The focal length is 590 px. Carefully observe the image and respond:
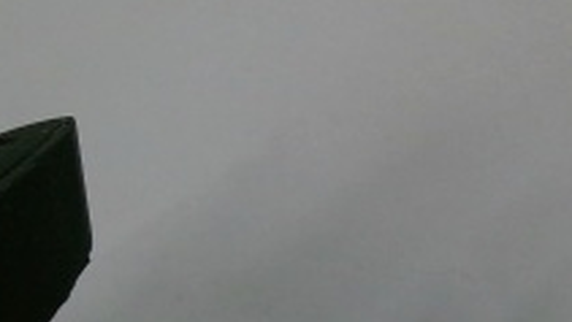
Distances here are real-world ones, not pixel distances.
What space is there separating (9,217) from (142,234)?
0.106 m

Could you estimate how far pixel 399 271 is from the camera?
6.31 inches

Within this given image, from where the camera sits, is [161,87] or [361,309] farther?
[161,87]

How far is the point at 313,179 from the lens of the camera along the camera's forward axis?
0.180 m

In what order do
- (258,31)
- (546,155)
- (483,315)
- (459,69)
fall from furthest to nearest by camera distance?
(258,31)
(459,69)
(546,155)
(483,315)

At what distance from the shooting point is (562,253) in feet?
0.511

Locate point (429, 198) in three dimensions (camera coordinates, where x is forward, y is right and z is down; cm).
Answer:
(17.0, 4.2, 1.1)

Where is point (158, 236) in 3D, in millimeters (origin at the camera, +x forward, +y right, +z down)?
(177, -37, 22)

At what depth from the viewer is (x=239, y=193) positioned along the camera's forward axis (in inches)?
7.12

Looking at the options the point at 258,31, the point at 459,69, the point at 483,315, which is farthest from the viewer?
the point at 258,31

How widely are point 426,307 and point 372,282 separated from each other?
1.6cm

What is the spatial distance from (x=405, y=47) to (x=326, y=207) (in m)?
0.067

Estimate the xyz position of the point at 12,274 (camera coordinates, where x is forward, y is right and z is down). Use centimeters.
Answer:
(7.5, -3.3, 1.4)

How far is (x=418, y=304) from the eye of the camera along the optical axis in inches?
6.10

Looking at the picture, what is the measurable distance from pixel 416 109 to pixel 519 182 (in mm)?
40

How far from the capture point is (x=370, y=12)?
8.37 inches

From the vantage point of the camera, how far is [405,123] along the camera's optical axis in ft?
0.607

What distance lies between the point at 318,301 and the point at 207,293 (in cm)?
3.1

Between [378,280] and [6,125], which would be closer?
[378,280]

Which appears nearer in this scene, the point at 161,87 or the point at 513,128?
the point at 513,128

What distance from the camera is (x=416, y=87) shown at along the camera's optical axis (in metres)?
0.192

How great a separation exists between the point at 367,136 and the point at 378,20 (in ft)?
0.167

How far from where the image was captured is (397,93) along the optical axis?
0.629 feet
